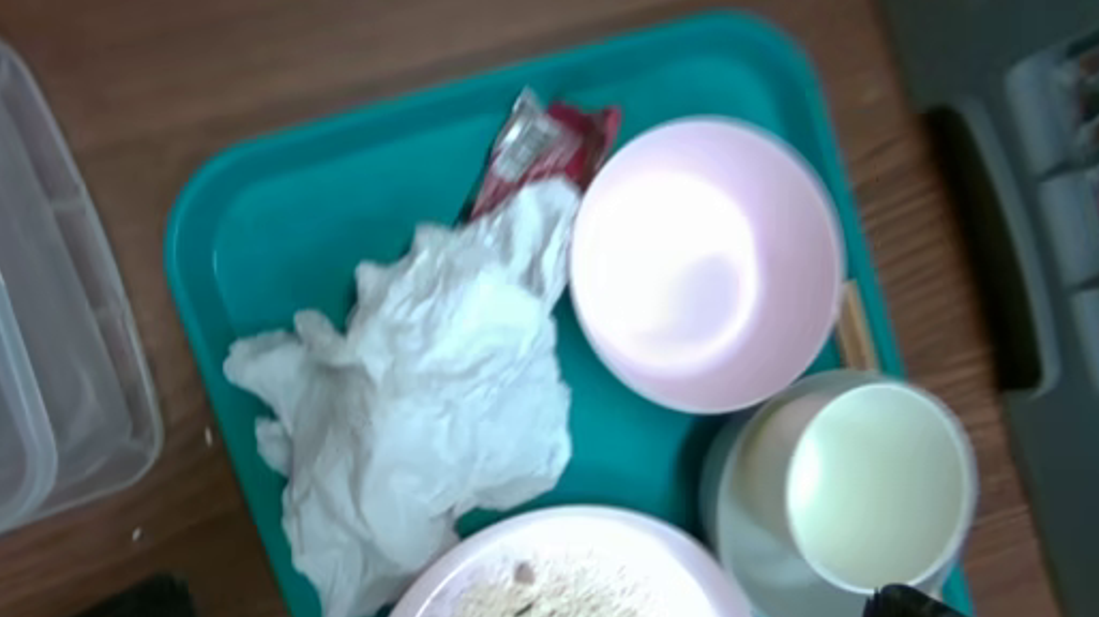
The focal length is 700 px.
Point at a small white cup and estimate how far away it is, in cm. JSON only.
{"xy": [857, 478], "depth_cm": 29.1}
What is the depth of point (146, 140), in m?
0.291
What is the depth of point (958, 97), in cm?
32.8
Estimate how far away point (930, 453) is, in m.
0.268
